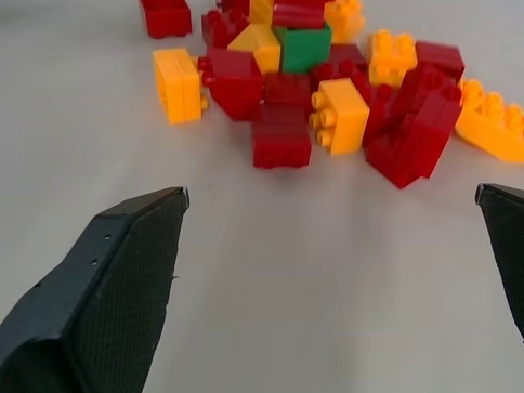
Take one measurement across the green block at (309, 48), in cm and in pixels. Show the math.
Real size ≈ 3.1 cm
Edge pixels: (281, 51), (329, 46)
Apparent size = √((329 − 281)² + (51 − 46)²) = 48 px
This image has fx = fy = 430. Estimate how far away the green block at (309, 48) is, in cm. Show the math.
Distance = focal length × real size / apparent size = 430 × 3.1 / 48 = 27.8 cm
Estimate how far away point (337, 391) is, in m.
0.160
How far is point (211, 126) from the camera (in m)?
0.258
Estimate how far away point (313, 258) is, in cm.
20.0
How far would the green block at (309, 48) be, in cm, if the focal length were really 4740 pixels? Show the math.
Distance = focal length × real size / apparent size = 4740 × 3.1 / 48 = 306.1 cm
